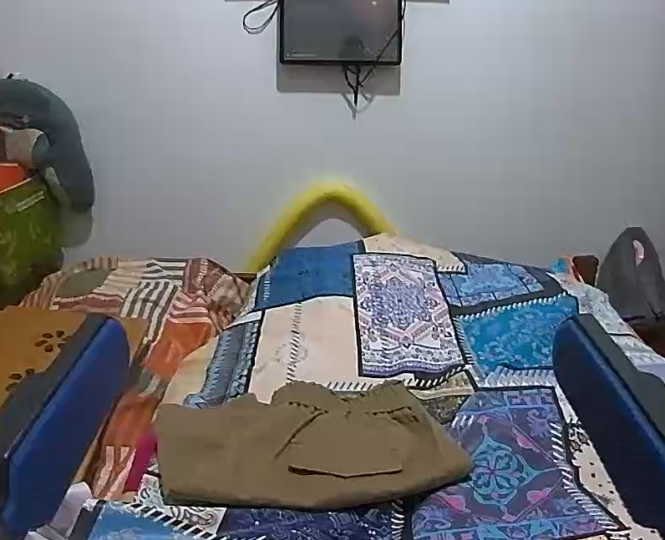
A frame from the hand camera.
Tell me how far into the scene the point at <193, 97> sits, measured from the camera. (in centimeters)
Approximately 165 cm.
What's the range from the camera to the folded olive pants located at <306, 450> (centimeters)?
54 cm or so.
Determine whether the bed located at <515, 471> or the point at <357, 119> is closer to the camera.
The nearer one is the bed located at <515, 471>.
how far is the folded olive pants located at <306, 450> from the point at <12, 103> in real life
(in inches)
About 62 in apart.
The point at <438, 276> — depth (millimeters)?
It's about 1018 mm away.
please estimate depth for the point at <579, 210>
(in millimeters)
Depth: 1871 mm.
